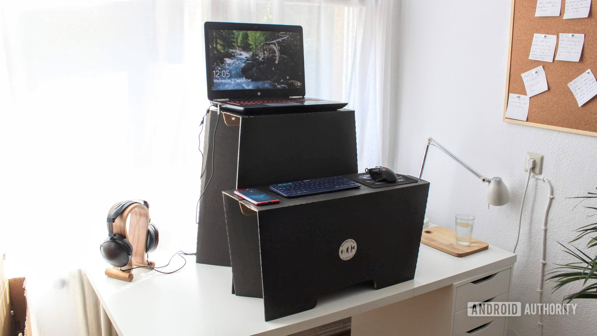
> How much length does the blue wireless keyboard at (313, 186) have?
0.8 feet
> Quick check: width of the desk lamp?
1.2 feet
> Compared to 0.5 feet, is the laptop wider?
yes
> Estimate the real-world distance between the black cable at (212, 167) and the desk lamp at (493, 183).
3.4 feet
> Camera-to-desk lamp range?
7.2 feet
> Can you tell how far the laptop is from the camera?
6.5 feet
